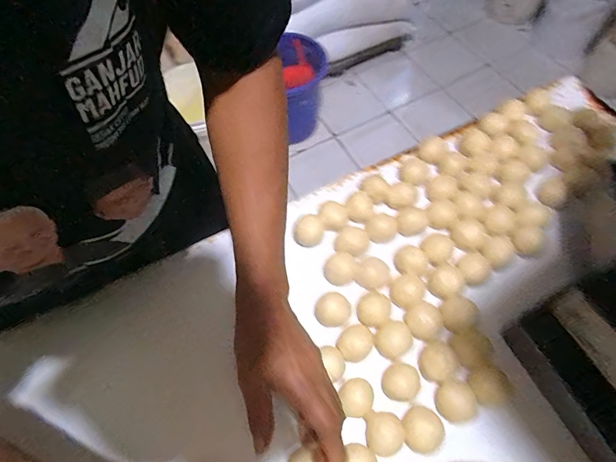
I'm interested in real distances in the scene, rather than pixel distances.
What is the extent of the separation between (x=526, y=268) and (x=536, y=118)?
28.0 cm

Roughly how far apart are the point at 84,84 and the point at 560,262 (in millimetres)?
540

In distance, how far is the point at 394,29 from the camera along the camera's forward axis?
173.7cm

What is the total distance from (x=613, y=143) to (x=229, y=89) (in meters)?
0.58

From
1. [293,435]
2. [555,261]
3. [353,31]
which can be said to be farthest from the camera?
[353,31]

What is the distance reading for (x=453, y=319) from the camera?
46.0 cm

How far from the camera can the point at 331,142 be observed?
5.147 ft

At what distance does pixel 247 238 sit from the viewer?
357 mm

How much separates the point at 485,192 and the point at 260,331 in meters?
0.39

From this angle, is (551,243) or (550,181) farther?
(550,181)

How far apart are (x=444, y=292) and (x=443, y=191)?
154mm

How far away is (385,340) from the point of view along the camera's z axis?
451mm

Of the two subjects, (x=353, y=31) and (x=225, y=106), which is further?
(x=353, y=31)

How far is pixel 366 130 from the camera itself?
1.59 metres

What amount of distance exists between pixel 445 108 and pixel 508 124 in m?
1.16

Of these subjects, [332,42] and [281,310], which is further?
[332,42]

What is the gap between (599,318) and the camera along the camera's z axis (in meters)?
0.30

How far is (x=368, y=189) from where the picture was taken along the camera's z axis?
1.766 ft

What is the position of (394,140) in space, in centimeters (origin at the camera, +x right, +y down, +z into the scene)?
(36.5, -38.1, 152.3)

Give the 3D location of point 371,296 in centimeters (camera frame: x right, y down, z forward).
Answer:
(8.3, 8.5, 47.4)

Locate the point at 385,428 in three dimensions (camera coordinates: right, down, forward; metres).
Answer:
(0.084, 0.215, 0.393)

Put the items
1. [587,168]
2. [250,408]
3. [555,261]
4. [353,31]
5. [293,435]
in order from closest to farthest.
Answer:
[250,408]
[293,435]
[555,261]
[587,168]
[353,31]

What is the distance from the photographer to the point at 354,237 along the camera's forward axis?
1.657ft
